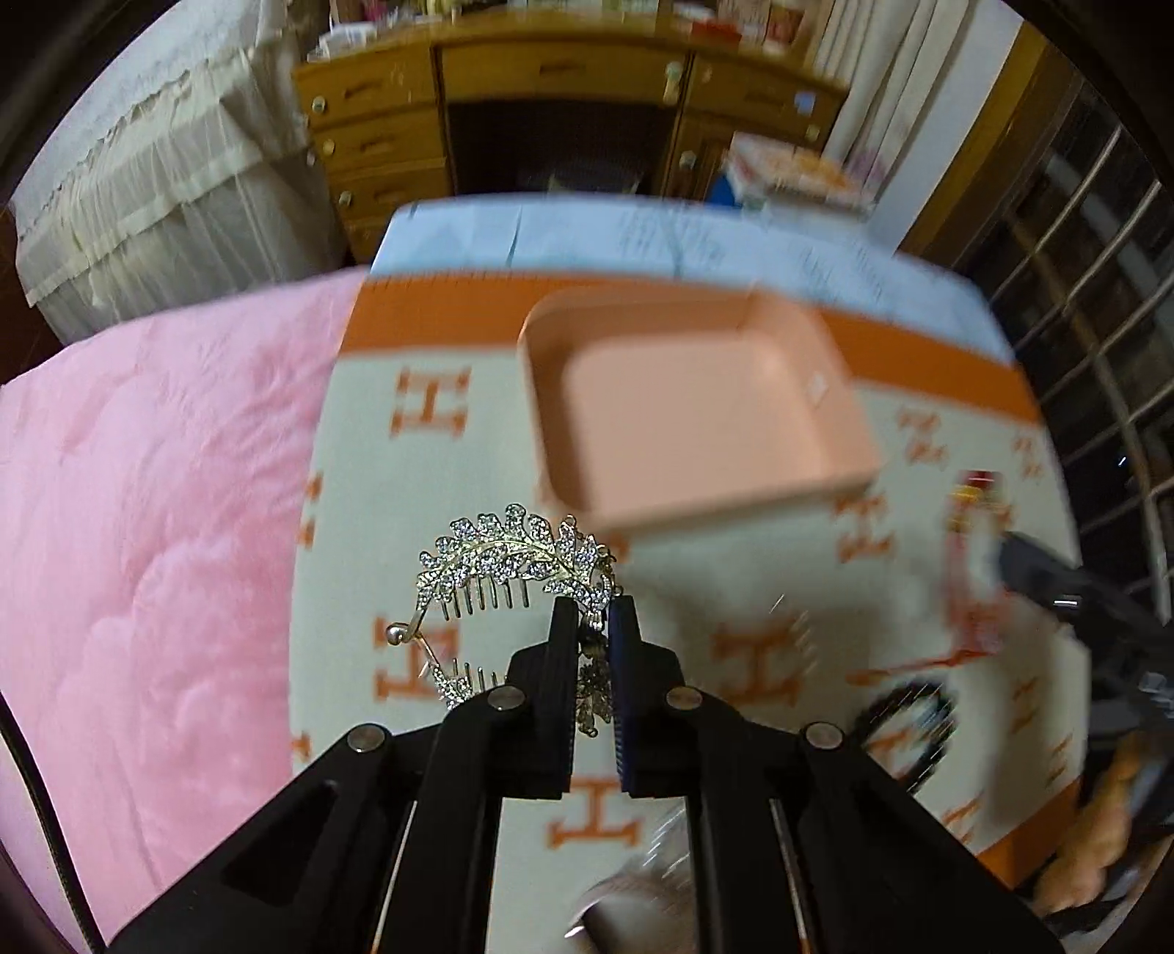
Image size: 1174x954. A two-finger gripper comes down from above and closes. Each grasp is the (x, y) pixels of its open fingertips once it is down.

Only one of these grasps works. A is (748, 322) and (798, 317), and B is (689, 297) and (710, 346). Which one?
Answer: B

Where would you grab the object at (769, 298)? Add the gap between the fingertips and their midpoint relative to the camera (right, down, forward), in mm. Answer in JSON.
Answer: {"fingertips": [[715, 487], [723, 546]], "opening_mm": 31, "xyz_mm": [69, 9, 225]}

